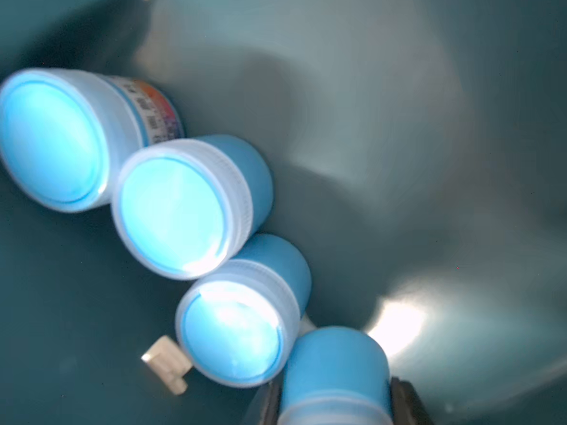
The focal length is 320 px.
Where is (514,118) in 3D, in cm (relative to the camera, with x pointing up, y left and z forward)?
(2.7, -7.0, 8.9)

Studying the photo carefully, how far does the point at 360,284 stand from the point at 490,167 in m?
0.058

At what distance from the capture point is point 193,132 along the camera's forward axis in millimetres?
116

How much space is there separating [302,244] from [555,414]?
101mm

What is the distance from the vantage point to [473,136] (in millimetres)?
92

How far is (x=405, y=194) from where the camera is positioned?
103 mm

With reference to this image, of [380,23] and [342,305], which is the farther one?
[342,305]

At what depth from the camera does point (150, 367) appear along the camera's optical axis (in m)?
0.100

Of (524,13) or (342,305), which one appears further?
(342,305)

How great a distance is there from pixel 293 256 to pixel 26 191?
0.250 feet

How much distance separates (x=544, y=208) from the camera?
9.3cm

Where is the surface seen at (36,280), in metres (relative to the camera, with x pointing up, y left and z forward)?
(-0.016, 0.062, 0.094)

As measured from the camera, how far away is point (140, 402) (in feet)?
0.304

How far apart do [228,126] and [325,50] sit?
0.039 meters

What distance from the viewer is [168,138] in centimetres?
10.7

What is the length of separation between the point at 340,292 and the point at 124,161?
7.9cm

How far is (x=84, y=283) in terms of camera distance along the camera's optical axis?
0.103 metres

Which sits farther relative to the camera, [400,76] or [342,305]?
[342,305]

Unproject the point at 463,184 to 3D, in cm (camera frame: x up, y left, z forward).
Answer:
(0.9, -5.9, 9.7)

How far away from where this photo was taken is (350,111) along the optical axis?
10.1 cm

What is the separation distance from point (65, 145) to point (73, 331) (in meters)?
0.045
